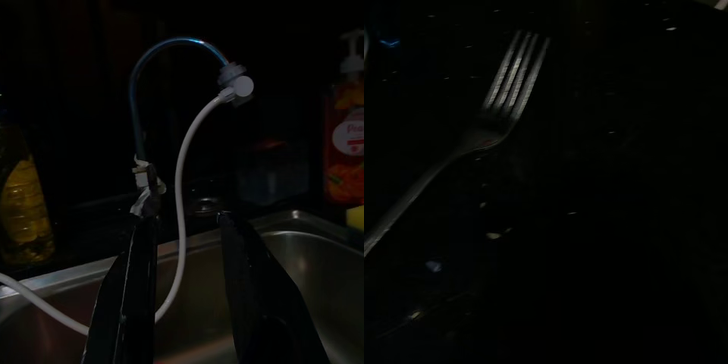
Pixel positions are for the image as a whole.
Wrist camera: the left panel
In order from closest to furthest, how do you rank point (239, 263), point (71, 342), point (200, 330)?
point (239, 263) < point (71, 342) < point (200, 330)

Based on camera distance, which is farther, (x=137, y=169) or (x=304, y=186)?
(x=304, y=186)

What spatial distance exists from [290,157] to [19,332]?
20.74 inches

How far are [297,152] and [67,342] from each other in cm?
50.7

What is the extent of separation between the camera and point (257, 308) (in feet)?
0.22

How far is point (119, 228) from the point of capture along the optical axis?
1.817 feet

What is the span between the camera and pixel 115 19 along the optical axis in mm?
506

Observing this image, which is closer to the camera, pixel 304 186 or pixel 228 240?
pixel 228 240

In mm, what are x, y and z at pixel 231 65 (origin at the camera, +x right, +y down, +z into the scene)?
(73, -174, 456)

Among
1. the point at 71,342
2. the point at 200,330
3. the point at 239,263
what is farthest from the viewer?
the point at 200,330

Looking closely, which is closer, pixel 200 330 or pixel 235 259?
pixel 235 259

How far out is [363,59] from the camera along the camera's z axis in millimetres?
513

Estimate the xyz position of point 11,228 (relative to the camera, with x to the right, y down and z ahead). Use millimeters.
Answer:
(-272, 74, 471)

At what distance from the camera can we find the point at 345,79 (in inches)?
20.31

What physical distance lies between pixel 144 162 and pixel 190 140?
0.10 m

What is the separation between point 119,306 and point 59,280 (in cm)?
44.4

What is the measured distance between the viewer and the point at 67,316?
0.43m

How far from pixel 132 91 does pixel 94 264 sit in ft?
0.91

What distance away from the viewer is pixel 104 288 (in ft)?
0.23

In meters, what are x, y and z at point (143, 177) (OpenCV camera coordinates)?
(-0.066, -0.008, 0.516)

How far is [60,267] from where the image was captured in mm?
468

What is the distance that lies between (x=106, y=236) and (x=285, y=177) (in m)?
0.35

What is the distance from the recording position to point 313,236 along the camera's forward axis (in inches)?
20.38
